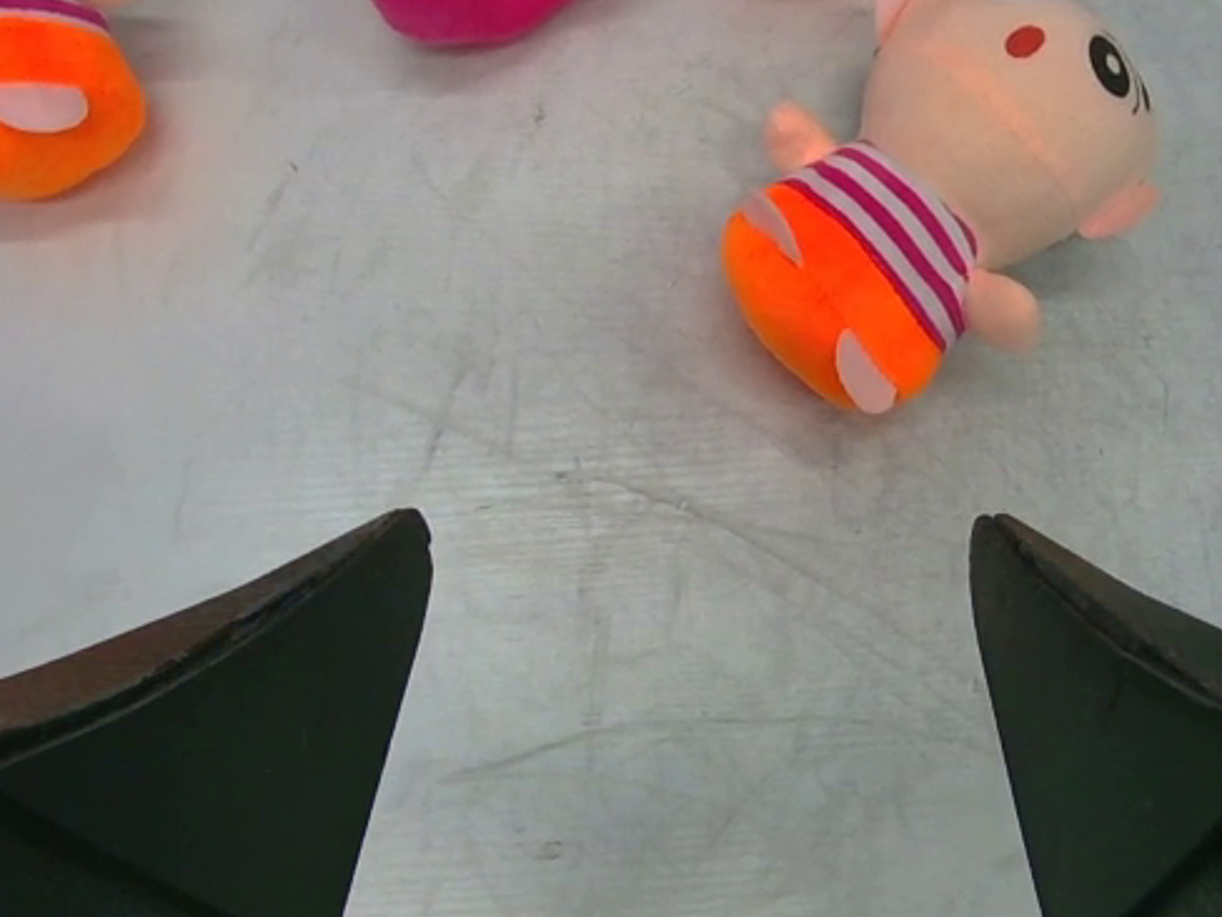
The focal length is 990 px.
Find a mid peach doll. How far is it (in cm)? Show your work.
Location: (1005, 144)
Edges: (785, 363), (1090, 11)
Size in pixels = √((1090 - 785)² + (363 - 11)²) = 466 px
Actual size ≈ 15.5 cm
Depth = focal length × actual size / size in pixels = 990 × 15.5 / 466 = 32.9 cm
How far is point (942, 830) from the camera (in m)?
0.354
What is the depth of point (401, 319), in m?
0.368
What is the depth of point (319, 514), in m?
0.350
